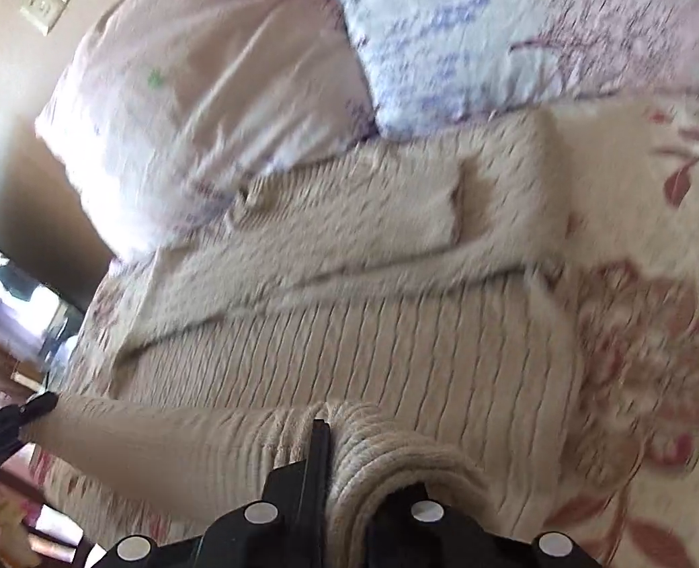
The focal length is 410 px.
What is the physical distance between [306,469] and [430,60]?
0.325 m

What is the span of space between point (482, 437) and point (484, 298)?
8.1cm

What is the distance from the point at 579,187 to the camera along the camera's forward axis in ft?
0.796

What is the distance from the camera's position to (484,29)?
0.877 feet

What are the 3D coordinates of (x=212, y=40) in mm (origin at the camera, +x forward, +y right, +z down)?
(354, -136, -251)

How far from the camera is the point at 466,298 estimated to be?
0.236 metres

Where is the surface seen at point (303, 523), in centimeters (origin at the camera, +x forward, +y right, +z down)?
(7.5, -0.9, 4.9)

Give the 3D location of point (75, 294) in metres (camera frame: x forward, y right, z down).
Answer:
(1.007, -0.783, 0.011)

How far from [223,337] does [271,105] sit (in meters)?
0.237

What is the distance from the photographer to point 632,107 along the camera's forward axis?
253 millimetres

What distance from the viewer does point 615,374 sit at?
0.163 m

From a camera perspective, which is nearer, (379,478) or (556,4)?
(379,478)

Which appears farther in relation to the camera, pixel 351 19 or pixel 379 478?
pixel 351 19

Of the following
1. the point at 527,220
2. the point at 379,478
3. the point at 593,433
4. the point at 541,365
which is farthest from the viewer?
the point at 527,220

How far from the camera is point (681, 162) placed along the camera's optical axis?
0.202 meters

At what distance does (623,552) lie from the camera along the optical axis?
113 mm

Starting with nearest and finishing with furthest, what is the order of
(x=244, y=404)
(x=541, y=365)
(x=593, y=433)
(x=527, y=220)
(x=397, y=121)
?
(x=593, y=433), (x=541, y=365), (x=527, y=220), (x=244, y=404), (x=397, y=121)

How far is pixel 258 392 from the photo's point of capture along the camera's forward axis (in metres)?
0.288

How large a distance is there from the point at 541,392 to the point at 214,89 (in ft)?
1.314

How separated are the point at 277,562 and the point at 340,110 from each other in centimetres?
40.4

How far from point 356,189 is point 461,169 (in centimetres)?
10.9

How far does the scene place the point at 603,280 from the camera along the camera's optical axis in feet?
0.642

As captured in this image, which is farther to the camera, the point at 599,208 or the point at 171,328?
the point at 171,328
